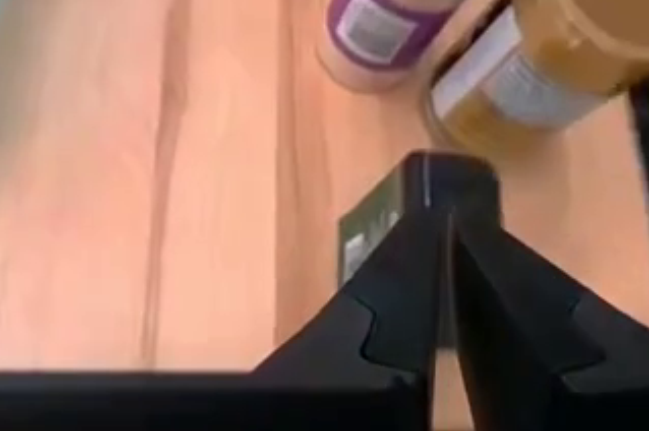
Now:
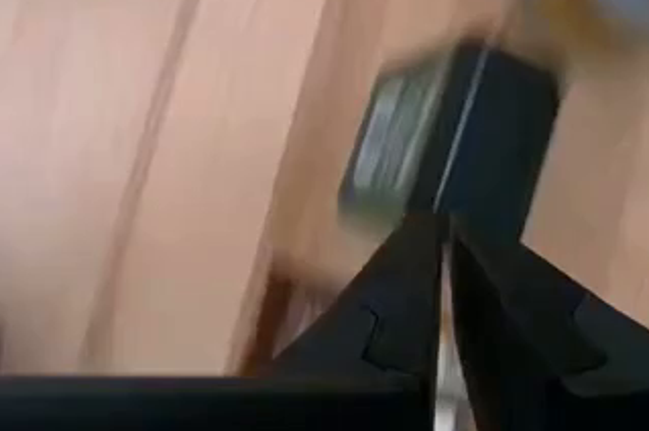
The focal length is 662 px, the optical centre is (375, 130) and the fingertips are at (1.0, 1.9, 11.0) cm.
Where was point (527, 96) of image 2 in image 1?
[470, 190]
